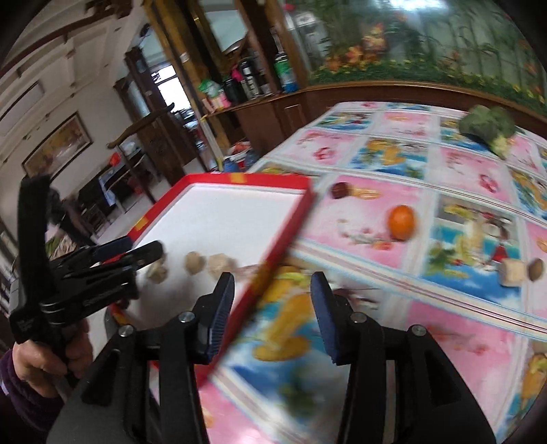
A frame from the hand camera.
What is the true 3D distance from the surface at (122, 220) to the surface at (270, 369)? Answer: 354.0 centimeters
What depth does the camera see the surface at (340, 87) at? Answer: 105.8 centimeters
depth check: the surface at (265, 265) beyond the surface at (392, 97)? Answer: no
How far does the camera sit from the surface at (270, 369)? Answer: 13.8 centimeters
